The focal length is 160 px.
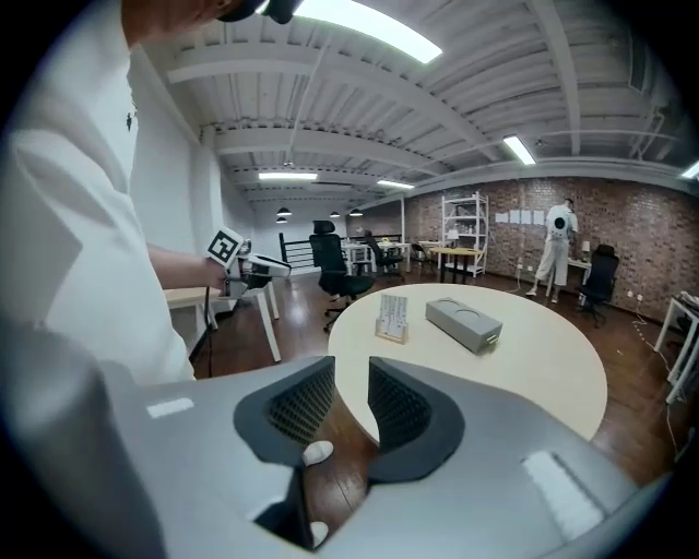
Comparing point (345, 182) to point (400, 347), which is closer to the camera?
point (400, 347)

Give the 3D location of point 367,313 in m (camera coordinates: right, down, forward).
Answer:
(0.059, 0.140, 0.650)

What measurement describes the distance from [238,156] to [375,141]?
275.8cm

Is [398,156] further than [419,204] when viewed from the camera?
No

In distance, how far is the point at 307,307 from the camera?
2.345 metres

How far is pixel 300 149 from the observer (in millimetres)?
2248

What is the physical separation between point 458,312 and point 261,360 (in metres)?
1.537

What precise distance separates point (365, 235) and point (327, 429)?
3281 mm

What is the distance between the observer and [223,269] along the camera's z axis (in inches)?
11.84

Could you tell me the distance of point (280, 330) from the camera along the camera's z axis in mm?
1770

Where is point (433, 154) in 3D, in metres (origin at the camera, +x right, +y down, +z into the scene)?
(1.843, -2.859, 3.058)

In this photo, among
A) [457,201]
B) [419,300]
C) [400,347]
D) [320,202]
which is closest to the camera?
[400,347]

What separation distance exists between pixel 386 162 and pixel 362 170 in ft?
4.990

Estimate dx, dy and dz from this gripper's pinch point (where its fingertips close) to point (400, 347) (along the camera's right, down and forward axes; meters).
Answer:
(0.140, 0.140, 0.329)

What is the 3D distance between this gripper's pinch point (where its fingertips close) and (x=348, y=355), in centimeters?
34.9

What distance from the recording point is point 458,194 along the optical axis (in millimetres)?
3699

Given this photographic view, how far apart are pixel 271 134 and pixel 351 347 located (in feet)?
10.094

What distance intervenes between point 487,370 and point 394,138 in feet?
12.030

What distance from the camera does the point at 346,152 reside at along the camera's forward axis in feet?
8.279

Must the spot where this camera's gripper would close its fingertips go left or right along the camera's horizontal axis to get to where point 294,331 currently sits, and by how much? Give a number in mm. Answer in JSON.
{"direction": "left", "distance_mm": 646}

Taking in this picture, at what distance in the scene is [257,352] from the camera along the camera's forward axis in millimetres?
1391

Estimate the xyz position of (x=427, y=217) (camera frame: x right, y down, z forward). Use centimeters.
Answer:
(237.5, -194.0, 482.5)

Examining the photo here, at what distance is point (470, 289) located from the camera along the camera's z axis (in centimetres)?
80.0

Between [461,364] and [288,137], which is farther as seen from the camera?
[288,137]

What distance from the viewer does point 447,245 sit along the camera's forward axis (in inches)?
164.48

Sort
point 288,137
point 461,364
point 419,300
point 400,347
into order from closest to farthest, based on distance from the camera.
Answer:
1. point 461,364
2. point 400,347
3. point 419,300
4. point 288,137

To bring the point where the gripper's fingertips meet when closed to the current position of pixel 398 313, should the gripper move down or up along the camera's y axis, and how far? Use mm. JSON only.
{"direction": "down", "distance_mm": 49}
